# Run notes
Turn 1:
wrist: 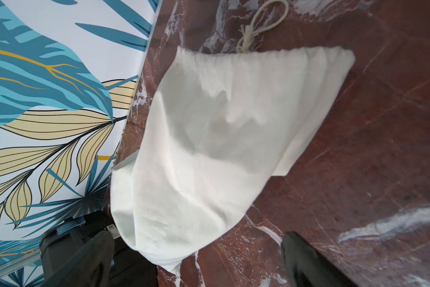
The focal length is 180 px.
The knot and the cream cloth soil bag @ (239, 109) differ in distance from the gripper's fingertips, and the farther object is the knot.
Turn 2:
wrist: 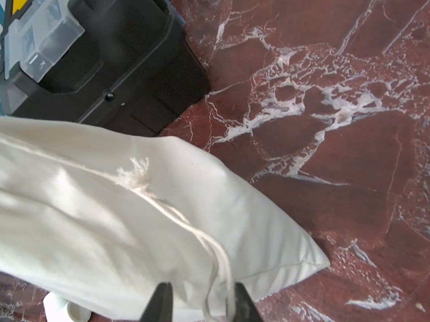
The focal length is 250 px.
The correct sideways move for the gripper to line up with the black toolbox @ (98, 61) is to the left.
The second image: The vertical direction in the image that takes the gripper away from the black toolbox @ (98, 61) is down.
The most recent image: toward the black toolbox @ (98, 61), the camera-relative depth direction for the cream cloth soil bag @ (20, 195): farther
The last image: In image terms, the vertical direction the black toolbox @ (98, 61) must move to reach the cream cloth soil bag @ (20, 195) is down.
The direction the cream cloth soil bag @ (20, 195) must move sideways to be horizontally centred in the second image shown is right.
